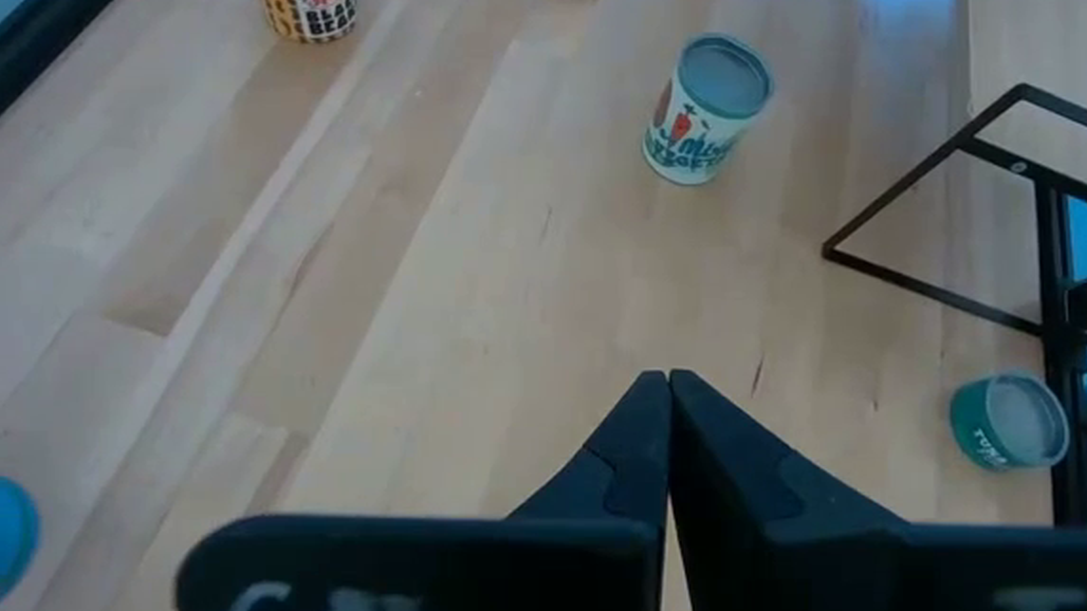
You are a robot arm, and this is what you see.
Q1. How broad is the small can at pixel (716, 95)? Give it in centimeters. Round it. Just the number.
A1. 6

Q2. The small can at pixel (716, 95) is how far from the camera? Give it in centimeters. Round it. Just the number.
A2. 39

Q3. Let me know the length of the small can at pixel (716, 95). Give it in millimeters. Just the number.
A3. 103

